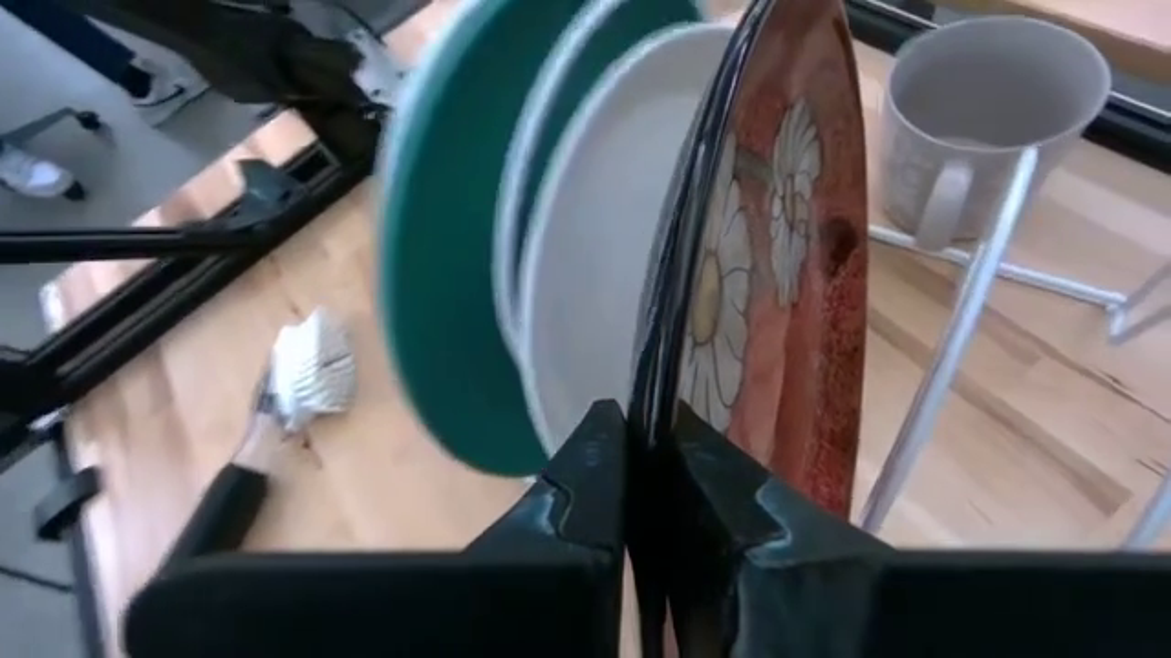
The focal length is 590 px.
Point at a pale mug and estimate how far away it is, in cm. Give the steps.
Pixel: (998, 90)
Edge pixels: (898, 56), (1044, 178)
Apparent span = √((1044 − 898)² + (178 − 56)²) = 190 px
Physical span ≈ 10.5 cm
Depth = focal length × physical span ÷ apparent span = 590 × 10.5 ÷ 190 = 32.6 cm
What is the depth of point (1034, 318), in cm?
34.6
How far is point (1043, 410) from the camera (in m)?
0.32
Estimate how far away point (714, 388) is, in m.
0.13
